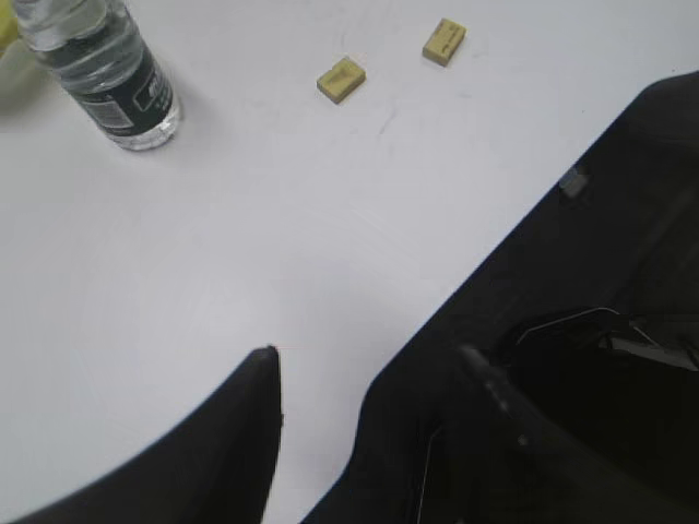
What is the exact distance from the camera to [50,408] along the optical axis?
338 mm

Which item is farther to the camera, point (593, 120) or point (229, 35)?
point (229, 35)

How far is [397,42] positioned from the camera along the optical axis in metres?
0.425

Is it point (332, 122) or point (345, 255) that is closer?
point (345, 255)

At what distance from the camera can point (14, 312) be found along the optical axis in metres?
0.360

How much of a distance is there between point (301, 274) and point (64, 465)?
0.599 ft

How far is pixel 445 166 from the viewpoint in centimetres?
38.9

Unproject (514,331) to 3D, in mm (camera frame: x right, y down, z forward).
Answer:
(330, 179, 1078)

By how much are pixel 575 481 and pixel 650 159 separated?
4.268 feet

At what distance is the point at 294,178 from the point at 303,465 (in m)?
0.192

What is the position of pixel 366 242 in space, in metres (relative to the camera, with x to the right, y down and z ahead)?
(0.011, 0.001, 0.371)

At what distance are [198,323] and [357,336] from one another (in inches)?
4.14

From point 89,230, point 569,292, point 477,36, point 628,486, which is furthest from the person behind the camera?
point 569,292

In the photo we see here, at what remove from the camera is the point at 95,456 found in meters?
0.327

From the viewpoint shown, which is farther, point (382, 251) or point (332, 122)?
point (332, 122)

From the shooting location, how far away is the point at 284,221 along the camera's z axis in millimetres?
378

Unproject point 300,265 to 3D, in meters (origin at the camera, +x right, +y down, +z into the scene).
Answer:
(-0.033, 0.016, 0.366)

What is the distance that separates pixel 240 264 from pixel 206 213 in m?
0.047

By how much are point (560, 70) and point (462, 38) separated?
7.8cm

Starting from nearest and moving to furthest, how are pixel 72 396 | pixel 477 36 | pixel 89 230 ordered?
pixel 72 396 → pixel 89 230 → pixel 477 36

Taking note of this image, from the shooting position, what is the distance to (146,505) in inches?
2.49

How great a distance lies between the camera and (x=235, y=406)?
0.090 meters

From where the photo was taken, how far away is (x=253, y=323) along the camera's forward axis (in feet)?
1.158
